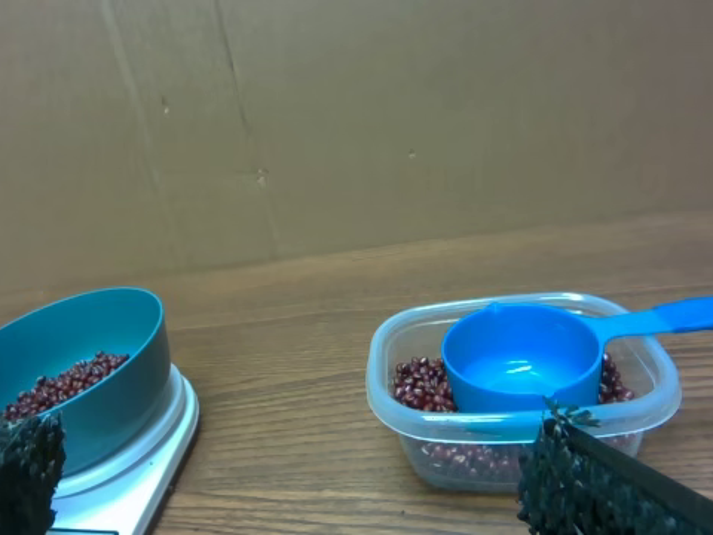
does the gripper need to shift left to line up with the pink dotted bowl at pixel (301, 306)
No pink dotted bowl in view, so I can't say.

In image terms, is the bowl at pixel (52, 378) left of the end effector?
yes

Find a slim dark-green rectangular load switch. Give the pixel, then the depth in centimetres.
This image doesn't seem to have a slim dark-green rectangular load switch in it.

